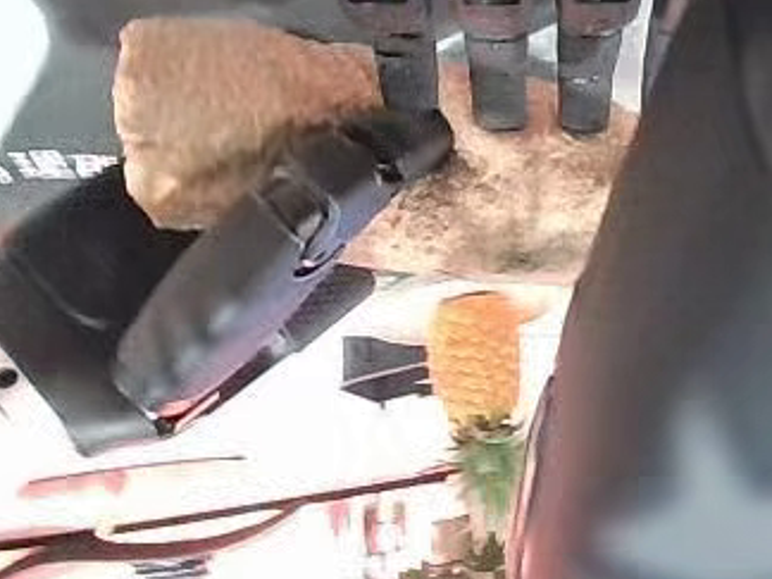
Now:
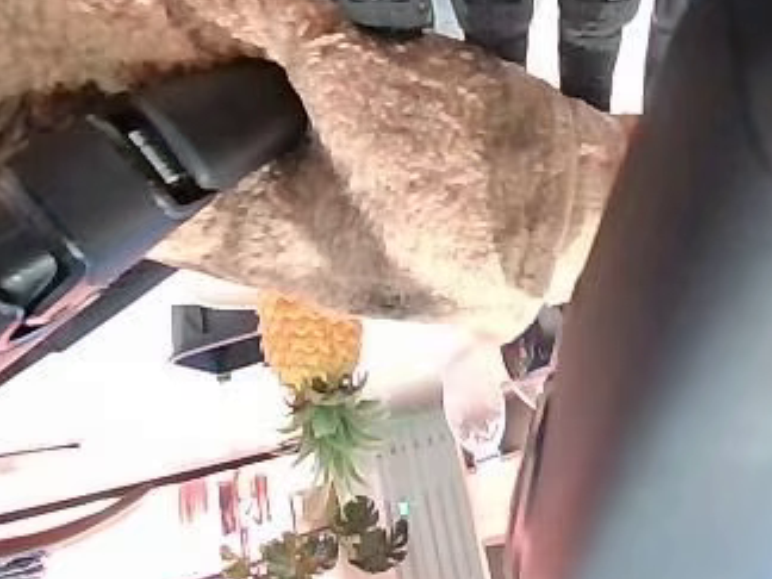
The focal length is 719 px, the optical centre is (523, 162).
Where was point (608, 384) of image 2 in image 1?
on the gripper
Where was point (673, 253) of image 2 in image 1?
on the gripper
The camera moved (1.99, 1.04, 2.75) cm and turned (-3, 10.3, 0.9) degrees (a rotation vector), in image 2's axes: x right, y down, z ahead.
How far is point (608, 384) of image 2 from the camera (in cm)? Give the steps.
Match in image 1: it moves with the camera, so can't triangulate
Depth ≈ 8.1 cm
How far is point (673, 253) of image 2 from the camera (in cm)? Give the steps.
Match in image 1: it moves with the camera, so can't triangulate
Depth ≈ 6.9 cm
